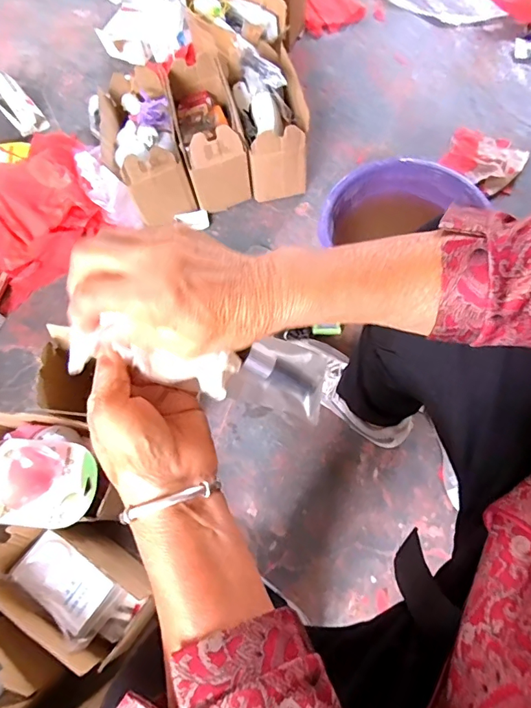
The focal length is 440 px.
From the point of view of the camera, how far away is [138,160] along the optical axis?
75.1cm

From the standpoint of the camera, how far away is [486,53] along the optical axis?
40.27 inches

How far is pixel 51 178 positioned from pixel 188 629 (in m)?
0.835

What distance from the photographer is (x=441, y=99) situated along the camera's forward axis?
99.4 centimetres

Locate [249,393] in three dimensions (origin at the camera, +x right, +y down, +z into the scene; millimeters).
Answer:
(-11, 28, 314)

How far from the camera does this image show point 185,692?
210 millimetres

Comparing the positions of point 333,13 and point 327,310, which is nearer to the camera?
point 327,310

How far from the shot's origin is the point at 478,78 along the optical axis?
1009 millimetres

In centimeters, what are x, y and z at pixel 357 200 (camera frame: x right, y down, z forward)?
(17.1, -28.7, 82.8)

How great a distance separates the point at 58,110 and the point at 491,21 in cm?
103.4

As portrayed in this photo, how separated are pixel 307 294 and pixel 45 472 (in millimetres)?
429

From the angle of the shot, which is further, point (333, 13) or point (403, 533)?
point (333, 13)

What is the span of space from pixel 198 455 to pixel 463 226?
0.712 feet

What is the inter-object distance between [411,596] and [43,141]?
3.180 ft

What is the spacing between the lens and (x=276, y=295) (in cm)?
26.4

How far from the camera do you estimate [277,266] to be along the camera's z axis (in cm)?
27.0

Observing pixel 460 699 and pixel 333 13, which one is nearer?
pixel 460 699

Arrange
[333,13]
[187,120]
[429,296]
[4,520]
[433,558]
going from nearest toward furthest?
[429,296] → [4,520] → [433,558] → [187,120] → [333,13]

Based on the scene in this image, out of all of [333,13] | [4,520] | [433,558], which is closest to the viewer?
[4,520]

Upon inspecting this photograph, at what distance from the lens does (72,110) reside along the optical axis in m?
1.044

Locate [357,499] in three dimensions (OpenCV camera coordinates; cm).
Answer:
(14.5, 23.0, 69.9)

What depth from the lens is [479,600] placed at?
234mm

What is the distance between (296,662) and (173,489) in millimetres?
110
